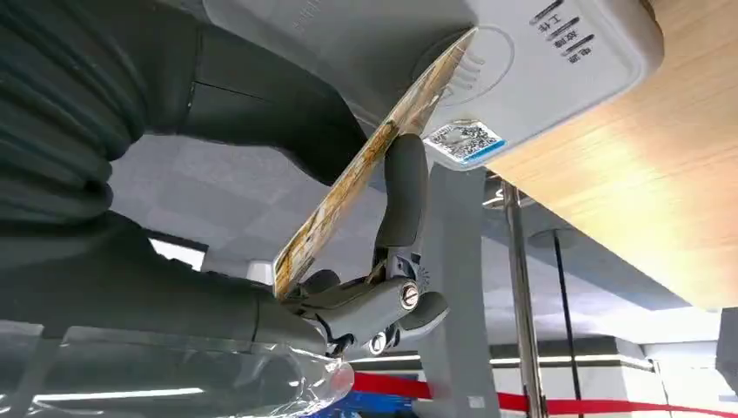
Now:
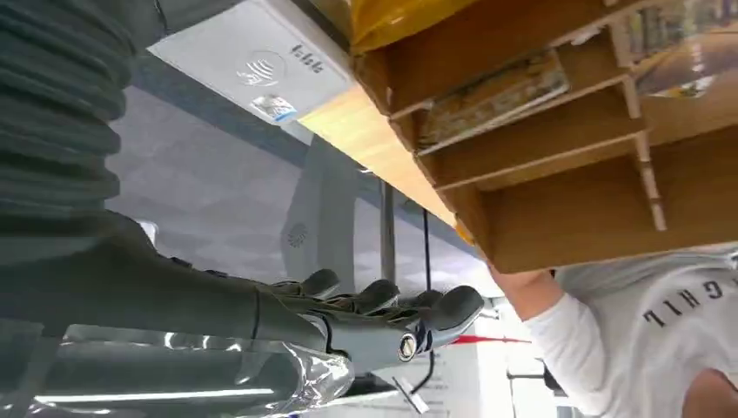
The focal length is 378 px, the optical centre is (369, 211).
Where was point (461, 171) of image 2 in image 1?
out of view
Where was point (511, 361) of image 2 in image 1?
out of view
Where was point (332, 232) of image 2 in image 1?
[459, 276]
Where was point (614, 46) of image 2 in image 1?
out of view
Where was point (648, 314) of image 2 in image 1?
out of view
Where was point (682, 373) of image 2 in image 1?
out of view
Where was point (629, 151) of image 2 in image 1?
out of view
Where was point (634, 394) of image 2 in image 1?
out of view
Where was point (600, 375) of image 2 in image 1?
out of view
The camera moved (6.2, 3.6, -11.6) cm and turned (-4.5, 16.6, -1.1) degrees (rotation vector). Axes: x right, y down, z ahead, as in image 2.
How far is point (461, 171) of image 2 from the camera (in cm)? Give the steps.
In image 1: out of view, so can't triangulate
Depth: about 19.7 cm
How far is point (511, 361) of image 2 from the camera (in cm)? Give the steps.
In image 1: out of view, so can't triangulate
Depth: about 538.2 cm
